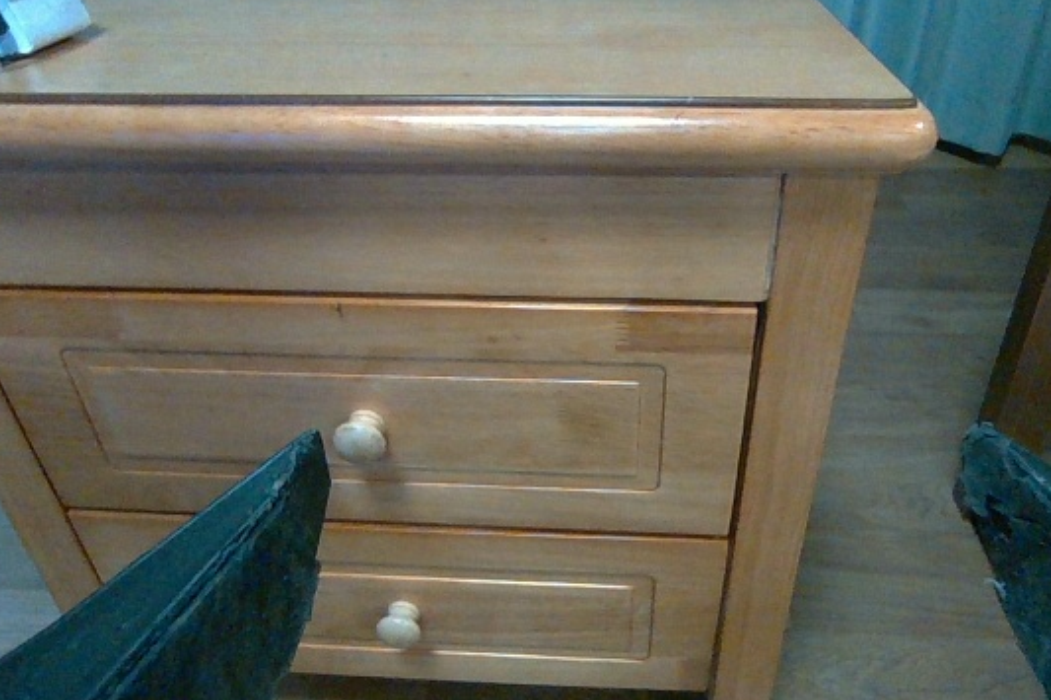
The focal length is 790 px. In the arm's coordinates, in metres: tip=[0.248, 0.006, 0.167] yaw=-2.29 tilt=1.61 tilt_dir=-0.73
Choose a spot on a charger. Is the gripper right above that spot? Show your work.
Charger: at (20, 6)
Where the gripper would land: (630, 610)
Gap right in the picture ~ -0.240 m
Gap up in the picture ~ 0.266 m
Picture right, in the arm's axes = (cos(yaw), sin(yaw)) = (cos(-2.29), sin(-2.29)) = (-0.659, -0.752)
Picture up, in the arm's axes = (-sin(yaw), cos(yaw)) = (0.752, -0.659)
Move = gap right * picture right + gap up * picture up = -0.240 * (-0.659, -0.752) + 0.266 * (0.752, -0.659) = (0.358, 0.005) m
New position = tip + move = (0.248, 0.006) + (0.358, 0.005) = (0.606, 0.011) m
Length of the move = sqrt(0.358**2 + 0.005**2) = 0.358 m
Lined up (within 0.02 m)? 0.358 >= 0.02, so no
